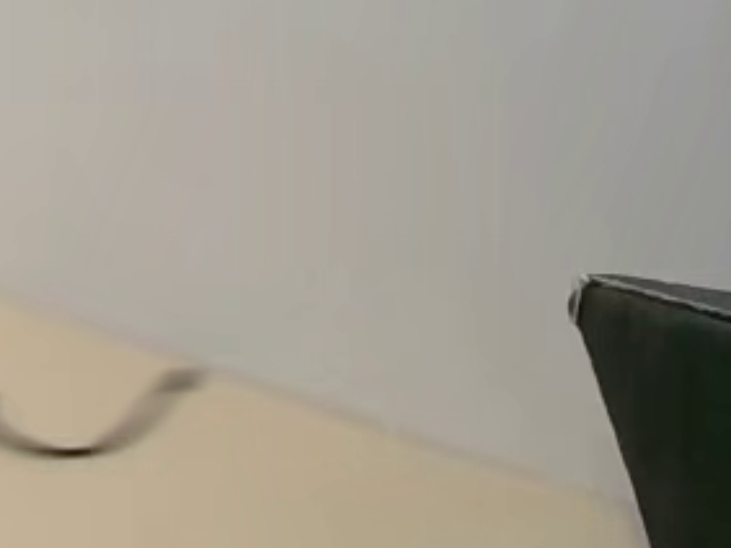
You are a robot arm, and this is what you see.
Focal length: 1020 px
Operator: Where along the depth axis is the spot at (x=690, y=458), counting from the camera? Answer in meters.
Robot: 0.090m.
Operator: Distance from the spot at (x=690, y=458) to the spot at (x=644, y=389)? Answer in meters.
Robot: 0.010m.
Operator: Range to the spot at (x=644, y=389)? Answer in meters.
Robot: 0.098m.
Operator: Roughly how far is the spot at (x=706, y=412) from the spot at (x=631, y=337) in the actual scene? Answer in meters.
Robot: 0.015m.
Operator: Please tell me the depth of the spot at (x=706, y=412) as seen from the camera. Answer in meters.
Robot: 0.087m.
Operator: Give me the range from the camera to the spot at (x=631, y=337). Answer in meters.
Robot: 0.101m.
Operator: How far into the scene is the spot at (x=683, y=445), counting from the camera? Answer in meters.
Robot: 0.091m.
